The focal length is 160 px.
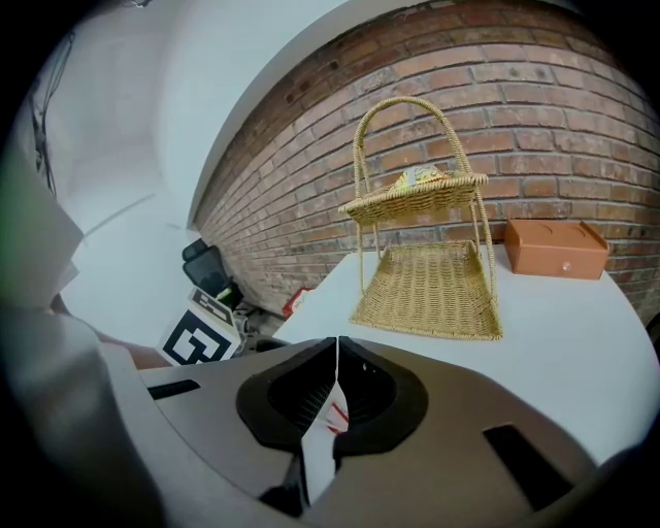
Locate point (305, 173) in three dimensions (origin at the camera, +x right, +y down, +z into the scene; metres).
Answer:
(-0.115, -0.333, 0.531)

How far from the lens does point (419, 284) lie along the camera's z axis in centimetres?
30.5

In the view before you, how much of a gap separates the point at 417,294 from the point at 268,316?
5.995 ft

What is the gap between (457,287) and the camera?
25.5cm

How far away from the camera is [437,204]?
5.41 inches

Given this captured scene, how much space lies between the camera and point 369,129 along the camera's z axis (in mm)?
352

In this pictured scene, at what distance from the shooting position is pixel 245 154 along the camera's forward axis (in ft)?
2.035

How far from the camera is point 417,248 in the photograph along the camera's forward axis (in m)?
0.370

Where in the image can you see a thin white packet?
[332, 413]

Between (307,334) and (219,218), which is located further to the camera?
(219,218)

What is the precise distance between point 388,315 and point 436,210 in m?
0.192

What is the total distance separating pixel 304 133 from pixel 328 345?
0.619m

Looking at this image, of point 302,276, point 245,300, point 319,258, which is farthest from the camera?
point 245,300

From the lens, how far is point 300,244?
76.2 centimetres

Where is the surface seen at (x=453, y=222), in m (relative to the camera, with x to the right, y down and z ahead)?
(0.328, -0.114, 0.372)

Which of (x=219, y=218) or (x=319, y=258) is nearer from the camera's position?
(x=319, y=258)

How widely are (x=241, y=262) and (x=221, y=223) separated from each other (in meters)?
0.410

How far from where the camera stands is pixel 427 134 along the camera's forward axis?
0.291m
